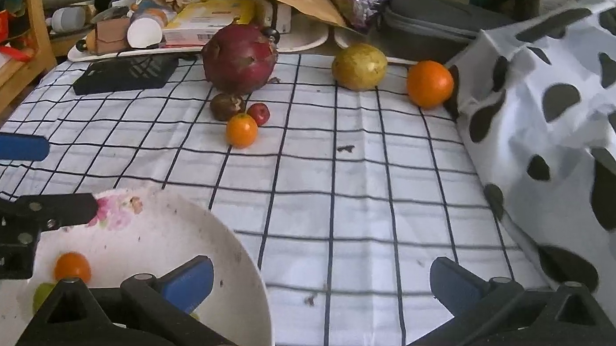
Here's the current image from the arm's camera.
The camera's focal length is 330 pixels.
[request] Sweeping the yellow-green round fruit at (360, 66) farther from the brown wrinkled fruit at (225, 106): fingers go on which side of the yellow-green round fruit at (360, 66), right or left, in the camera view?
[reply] left
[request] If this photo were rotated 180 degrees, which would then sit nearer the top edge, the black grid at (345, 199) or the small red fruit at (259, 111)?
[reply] the black grid
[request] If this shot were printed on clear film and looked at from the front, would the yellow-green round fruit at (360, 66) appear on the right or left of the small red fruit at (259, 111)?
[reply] right
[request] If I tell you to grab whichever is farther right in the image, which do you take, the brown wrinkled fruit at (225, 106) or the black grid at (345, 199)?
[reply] the black grid
